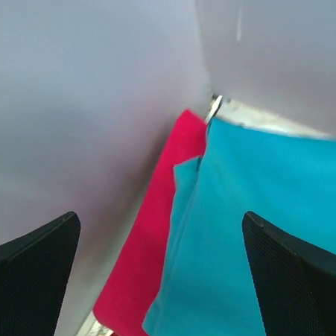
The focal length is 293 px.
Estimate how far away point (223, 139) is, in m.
0.23
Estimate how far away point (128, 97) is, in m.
0.23
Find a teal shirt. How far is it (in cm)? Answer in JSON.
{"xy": [289, 193], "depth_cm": 22.1}
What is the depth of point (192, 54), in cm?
29.3
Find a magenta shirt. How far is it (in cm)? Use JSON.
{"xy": [147, 252], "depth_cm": 22.5}
